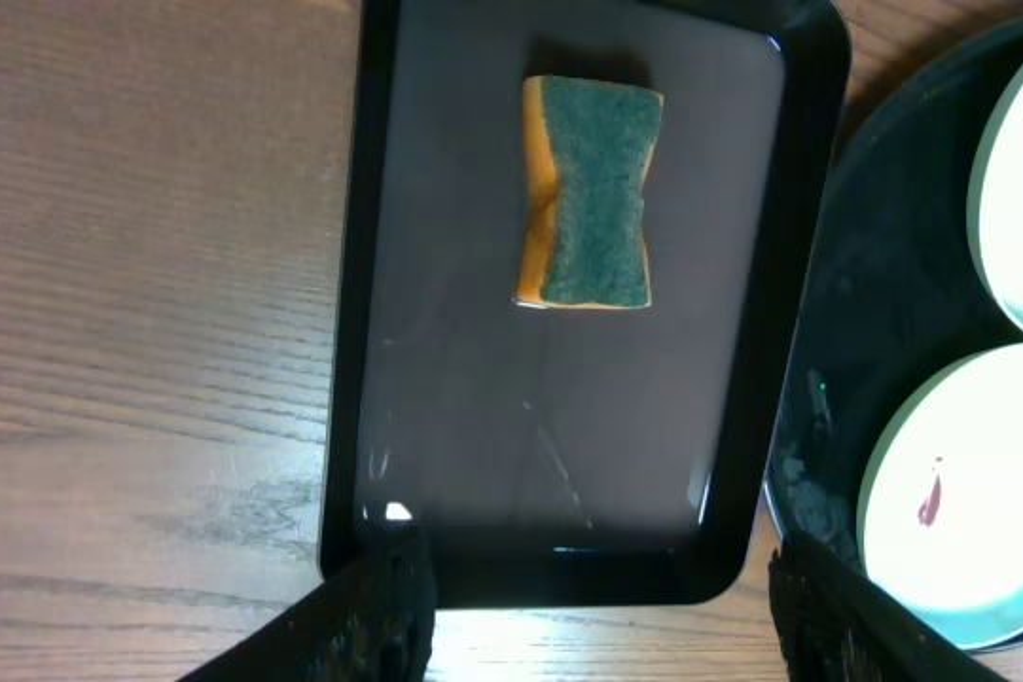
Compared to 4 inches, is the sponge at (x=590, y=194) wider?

No.

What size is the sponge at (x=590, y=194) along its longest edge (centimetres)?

Roughly 9.0 centimetres at its longest.

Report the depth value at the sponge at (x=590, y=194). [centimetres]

Approximately 24.8 centimetres.

